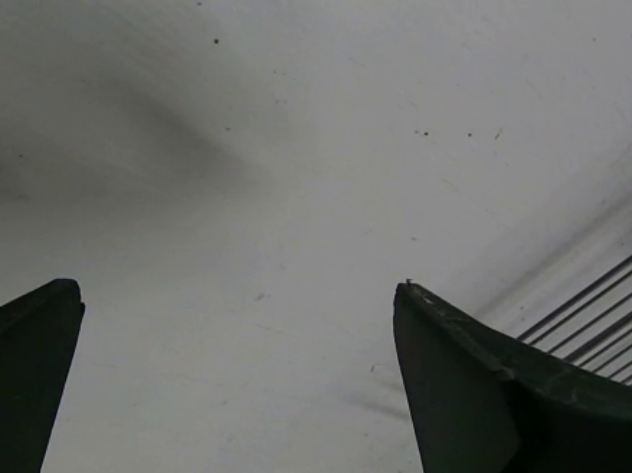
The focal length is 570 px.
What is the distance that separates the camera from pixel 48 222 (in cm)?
17.4

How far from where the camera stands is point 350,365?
1.061ft

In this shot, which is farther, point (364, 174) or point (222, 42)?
point (364, 174)

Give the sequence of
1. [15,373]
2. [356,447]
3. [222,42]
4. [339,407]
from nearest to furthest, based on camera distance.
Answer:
[15,373], [222,42], [339,407], [356,447]

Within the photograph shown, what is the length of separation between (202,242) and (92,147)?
0.195 ft

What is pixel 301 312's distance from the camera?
0.27m

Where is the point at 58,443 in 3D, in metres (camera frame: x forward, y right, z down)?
(0.260, -0.124, 0.100)

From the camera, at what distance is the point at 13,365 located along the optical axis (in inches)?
4.10

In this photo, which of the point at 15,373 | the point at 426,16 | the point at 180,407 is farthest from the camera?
the point at 180,407

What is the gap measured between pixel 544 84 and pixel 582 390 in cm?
17.6

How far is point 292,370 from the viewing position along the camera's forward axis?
300 mm

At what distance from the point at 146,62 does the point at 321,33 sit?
0.176 feet

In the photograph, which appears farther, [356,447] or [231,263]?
[356,447]

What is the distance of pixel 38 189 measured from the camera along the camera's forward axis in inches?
6.49

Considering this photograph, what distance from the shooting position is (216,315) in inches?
9.57

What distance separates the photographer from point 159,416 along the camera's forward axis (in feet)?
0.92

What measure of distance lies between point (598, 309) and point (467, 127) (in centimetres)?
24.3

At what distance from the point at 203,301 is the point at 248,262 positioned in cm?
2.6

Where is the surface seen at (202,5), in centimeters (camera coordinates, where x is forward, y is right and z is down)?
(14.9, -3.1, -6.3)

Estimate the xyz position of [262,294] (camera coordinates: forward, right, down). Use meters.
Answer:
(0.246, -0.023, 0.025)

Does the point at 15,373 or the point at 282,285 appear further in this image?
the point at 282,285

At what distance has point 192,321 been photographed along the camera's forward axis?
0.782ft

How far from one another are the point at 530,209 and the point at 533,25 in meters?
0.11
